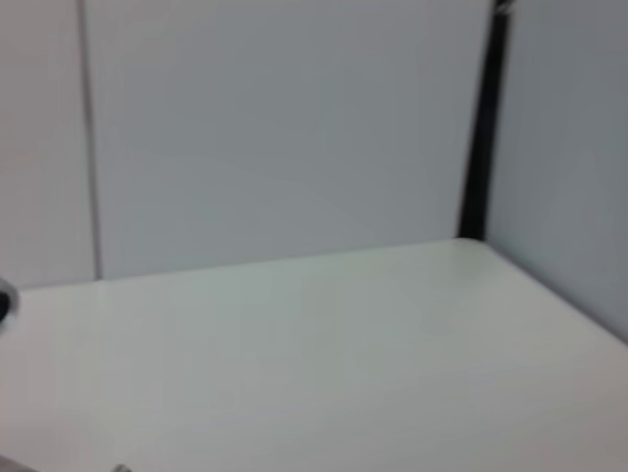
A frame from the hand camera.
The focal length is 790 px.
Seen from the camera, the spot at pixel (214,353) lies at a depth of 26.0 inches.
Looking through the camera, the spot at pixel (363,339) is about 27.1 inches away.
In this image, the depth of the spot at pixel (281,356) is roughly 25.9 inches.
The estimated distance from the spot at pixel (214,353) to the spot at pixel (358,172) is 10.9 inches.
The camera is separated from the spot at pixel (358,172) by 33.2 inches.
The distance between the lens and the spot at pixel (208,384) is 24.4 inches.
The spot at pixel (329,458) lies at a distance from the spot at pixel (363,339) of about 6.2 inches.
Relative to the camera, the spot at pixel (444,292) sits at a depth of 30.5 inches.
